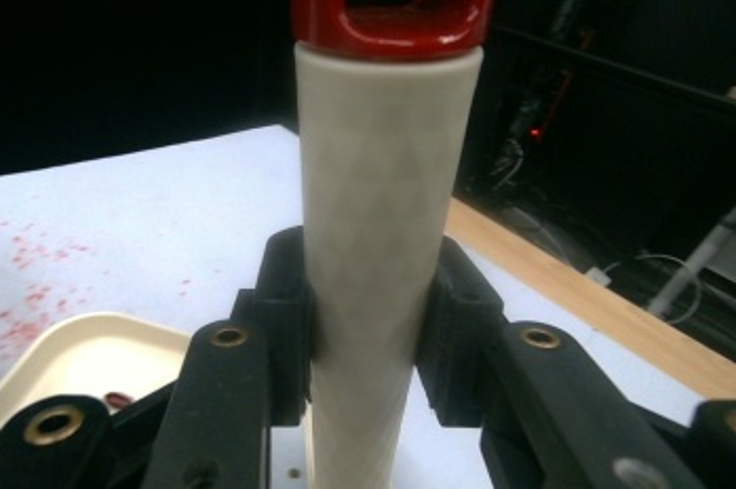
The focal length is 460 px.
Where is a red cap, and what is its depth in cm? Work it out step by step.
Pixel: (427, 28)
Opposite edges: (294, 30), (486, 30)
Apparent span = 486 − 294 = 192 px
True span ≈ 2.6 cm
Depth = focal length × true span / apparent span = 460 × 2.6 / 192 = 6.2 cm
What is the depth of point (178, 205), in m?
0.39
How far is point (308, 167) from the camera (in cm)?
7.4
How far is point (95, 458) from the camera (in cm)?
5.6
